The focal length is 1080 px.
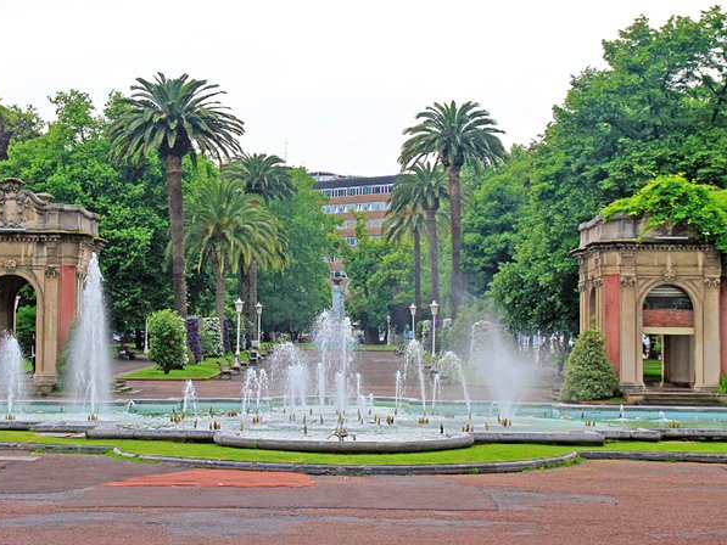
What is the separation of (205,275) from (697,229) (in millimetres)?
44246

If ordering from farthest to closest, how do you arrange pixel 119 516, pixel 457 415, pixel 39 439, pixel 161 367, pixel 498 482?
pixel 161 367 → pixel 457 415 → pixel 39 439 → pixel 498 482 → pixel 119 516

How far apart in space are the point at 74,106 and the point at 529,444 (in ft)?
171

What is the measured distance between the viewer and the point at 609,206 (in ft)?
131

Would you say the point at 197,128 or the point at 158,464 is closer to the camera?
the point at 158,464

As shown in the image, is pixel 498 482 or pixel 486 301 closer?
pixel 498 482

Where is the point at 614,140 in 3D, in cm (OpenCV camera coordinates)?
(1024, -540, 4455)

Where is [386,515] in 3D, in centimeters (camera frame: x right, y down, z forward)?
(33, 344, 1537)

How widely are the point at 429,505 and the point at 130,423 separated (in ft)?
43.4

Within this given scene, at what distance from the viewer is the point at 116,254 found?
208 feet

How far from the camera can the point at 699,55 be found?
4351 cm

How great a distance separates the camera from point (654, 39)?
145 feet

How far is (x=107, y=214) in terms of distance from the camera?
209ft

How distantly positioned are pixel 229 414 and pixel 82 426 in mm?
5825

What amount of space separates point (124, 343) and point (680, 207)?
44366 mm

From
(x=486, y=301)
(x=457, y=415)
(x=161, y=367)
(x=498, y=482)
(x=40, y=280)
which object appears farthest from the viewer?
(x=486, y=301)

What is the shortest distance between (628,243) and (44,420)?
848 inches

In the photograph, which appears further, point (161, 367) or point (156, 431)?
point (161, 367)

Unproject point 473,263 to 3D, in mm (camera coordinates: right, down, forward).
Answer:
(7726, -644, 76679)

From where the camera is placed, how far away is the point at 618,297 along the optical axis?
39.3 metres

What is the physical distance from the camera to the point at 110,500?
16151 millimetres

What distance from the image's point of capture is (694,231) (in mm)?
39469

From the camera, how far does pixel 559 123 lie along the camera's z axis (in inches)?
1832
